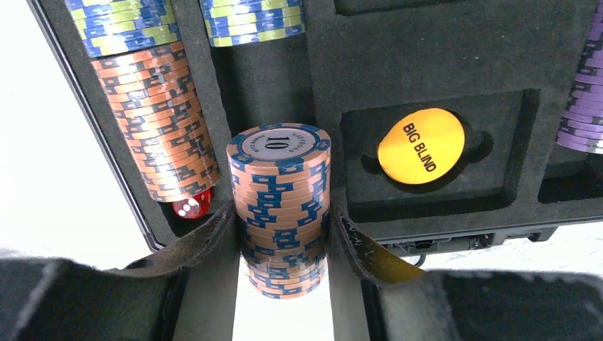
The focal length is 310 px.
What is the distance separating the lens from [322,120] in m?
0.144

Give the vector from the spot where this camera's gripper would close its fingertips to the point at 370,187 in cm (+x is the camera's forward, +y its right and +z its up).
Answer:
(2.9, 4.6, 0.8)

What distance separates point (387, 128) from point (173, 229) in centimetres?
13.6

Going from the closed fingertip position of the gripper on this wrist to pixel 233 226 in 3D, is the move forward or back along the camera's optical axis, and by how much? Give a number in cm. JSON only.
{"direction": "back", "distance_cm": 4.4}

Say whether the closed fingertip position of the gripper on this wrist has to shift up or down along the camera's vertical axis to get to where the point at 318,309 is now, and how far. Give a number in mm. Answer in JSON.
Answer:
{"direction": "down", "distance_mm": 115}

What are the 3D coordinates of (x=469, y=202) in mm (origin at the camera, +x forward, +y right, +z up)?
(177, 98, -17)

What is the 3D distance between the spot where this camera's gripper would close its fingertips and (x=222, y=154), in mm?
43

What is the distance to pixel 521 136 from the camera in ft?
0.505

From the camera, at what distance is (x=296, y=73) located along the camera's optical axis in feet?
0.496

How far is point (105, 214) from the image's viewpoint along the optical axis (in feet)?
0.784

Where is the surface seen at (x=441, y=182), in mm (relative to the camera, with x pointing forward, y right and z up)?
(179, 83, -6)

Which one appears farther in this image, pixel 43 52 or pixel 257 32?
pixel 43 52

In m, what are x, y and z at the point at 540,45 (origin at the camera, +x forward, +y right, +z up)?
(0.127, 0.100, 0.053)

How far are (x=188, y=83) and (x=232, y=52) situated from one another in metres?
0.028

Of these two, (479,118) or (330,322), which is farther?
(330,322)

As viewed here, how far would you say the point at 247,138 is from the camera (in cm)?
12.5

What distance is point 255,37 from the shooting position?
0.361ft

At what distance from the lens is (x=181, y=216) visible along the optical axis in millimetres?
182

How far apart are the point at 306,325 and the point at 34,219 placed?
0.256 metres

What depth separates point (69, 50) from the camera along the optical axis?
13.1 cm

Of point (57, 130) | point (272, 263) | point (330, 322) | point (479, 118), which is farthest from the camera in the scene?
point (330, 322)

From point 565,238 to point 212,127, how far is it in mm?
291

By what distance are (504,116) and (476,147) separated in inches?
0.90

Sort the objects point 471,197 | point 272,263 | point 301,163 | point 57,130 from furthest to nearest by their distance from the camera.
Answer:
point 57,130 → point 471,197 → point 272,263 → point 301,163

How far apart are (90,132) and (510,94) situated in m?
0.250

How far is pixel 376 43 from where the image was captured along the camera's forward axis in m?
0.127

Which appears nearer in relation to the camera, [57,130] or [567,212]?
[567,212]
